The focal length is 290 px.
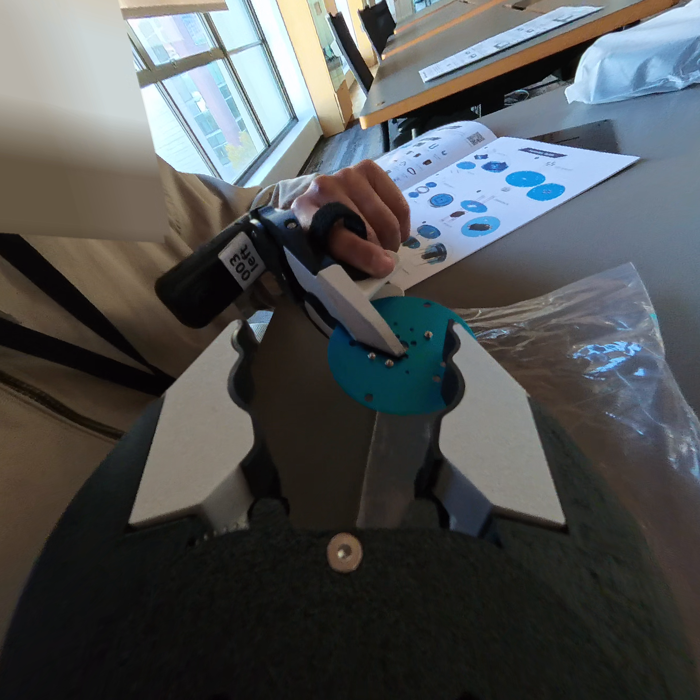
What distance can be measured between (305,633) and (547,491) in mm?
54

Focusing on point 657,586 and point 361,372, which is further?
point 361,372

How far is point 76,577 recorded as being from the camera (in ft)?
0.164

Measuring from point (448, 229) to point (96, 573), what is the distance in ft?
1.255

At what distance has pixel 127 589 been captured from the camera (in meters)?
0.049

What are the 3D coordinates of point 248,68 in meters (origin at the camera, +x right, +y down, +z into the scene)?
(-1.129, -3.120, 3.254)

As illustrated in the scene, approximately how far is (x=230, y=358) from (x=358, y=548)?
74 millimetres

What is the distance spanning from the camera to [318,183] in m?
0.211

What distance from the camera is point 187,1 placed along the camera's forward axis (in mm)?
2107

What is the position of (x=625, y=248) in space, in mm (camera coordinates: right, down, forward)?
(225, -83, 240)

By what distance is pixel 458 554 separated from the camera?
0.049m

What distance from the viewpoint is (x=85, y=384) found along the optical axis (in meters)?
0.210

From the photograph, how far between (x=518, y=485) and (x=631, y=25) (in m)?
1.305

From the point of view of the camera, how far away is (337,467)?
207 mm

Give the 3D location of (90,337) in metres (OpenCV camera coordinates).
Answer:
(-0.190, -0.009, 0.216)

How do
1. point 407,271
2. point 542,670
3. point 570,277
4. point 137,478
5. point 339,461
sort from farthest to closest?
point 407,271
point 570,277
point 339,461
point 137,478
point 542,670

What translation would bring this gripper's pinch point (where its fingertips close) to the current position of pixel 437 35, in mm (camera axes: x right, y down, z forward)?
(430, -1525, 1284)

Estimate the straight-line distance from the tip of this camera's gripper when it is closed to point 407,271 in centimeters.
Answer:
19.6

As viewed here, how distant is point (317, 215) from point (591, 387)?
0.197 meters

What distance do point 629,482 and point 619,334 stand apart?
91mm

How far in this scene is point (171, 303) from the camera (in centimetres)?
20.8

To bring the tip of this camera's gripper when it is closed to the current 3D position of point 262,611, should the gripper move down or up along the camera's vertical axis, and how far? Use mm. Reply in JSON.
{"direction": "down", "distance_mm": 54}

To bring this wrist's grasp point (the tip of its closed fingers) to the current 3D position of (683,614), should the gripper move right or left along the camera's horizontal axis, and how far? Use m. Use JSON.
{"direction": "right", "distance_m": 0.133}

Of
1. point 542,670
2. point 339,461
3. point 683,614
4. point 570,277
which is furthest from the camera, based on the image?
point 570,277

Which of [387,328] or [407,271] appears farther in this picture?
[407,271]

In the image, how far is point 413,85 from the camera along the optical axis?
912 mm

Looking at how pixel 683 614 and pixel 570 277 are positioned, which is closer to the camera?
pixel 683 614
